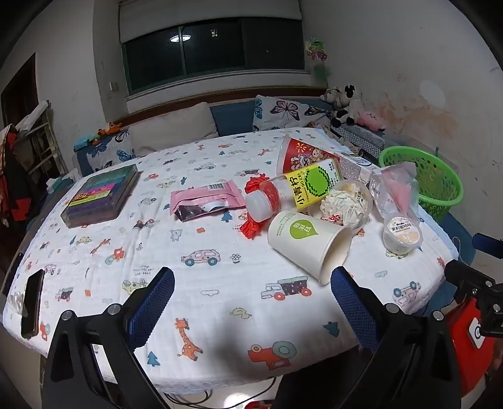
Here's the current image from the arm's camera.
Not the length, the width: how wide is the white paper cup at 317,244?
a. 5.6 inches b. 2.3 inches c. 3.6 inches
b.

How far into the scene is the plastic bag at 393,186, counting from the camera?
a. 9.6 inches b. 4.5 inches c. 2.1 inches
a.

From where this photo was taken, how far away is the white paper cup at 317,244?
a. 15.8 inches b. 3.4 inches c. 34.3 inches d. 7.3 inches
d.

